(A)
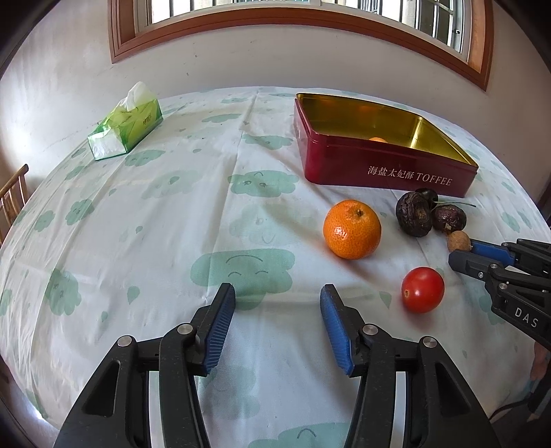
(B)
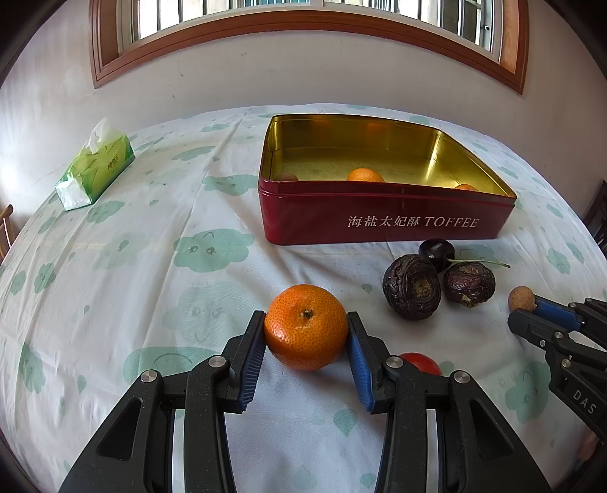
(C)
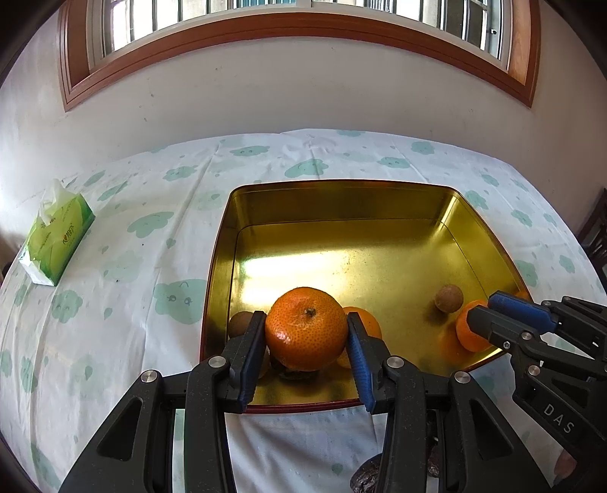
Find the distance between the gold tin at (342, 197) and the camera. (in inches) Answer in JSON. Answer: {"value_in": 8.6}
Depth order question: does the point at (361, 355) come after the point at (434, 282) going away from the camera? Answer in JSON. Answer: {"value": false}
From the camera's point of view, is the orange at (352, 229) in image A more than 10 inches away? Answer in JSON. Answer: {"value": false}
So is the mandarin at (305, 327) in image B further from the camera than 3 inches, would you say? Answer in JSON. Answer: {"value": true}
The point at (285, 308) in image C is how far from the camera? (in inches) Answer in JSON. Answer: {"value_in": 4.0}
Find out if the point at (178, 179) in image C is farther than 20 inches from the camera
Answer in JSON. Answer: {"value": false}
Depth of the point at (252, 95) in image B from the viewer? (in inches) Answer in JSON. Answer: {"value_in": 21.1}
